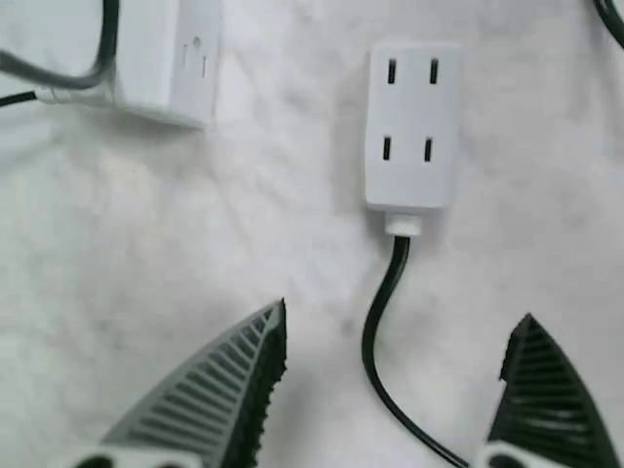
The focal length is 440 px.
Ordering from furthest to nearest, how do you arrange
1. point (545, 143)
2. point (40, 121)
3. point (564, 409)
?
point (40, 121)
point (545, 143)
point (564, 409)

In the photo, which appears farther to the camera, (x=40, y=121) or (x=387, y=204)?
(x=40, y=121)

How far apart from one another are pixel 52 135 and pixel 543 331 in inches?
6.56

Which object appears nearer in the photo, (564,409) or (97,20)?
(564,409)

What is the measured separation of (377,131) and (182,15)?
63mm

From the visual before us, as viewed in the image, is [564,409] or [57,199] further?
[57,199]

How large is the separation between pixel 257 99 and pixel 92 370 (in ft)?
0.397

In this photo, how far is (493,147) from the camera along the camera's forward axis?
5.26 inches

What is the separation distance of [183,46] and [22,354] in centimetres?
13.9

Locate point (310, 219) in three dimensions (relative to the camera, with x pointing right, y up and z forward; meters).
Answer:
(0.002, 0.003, 0.146)

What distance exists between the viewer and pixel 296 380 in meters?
0.156

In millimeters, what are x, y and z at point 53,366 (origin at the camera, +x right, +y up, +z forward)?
(-99, -54, 176)

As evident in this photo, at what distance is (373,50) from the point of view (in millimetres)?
129

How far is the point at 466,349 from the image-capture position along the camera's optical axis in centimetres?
14.5

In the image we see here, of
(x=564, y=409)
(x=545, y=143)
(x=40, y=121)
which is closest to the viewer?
(x=564, y=409)

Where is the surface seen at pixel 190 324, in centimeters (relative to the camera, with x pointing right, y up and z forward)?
(-4.1, -3.5, 16.1)

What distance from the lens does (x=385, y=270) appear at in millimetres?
145

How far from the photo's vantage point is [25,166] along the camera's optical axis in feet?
0.536

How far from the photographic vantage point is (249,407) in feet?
0.309

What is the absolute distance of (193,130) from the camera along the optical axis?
14.9 centimetres

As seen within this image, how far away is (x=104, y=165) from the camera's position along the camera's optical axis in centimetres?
15.7

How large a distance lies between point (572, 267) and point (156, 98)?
0.132m

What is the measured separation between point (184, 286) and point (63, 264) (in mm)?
49
